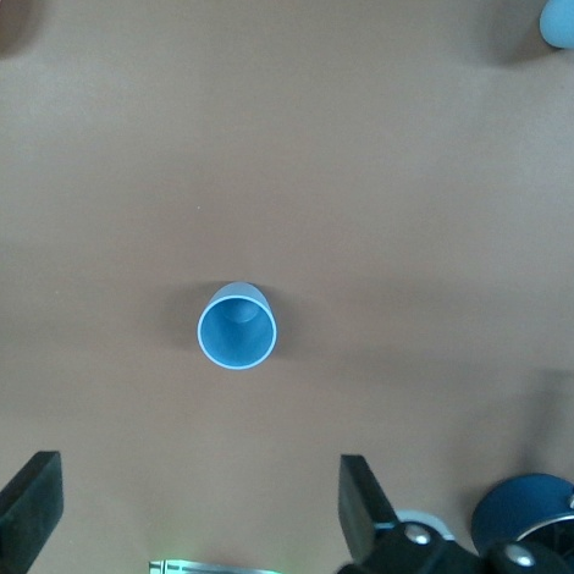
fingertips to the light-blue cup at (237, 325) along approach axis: 40 cm
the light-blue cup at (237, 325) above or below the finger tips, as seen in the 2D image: above
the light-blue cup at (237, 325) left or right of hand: right
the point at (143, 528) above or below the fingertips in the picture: below
